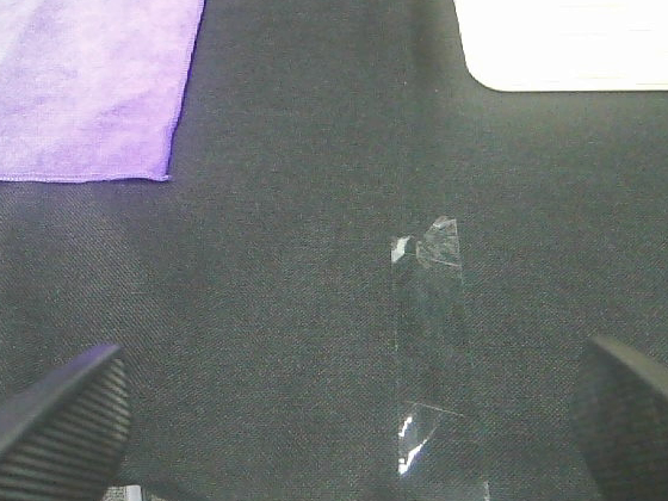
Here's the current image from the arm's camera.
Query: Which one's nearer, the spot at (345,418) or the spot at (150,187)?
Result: the spot at (345,418)
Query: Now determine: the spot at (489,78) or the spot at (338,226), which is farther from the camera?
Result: the spot at (489,78)
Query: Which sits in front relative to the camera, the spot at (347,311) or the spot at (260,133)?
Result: the spot at (347,311)
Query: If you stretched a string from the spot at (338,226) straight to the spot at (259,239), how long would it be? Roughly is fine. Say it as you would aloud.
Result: two inches
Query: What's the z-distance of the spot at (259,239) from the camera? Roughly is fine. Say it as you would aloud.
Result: fifteen inches
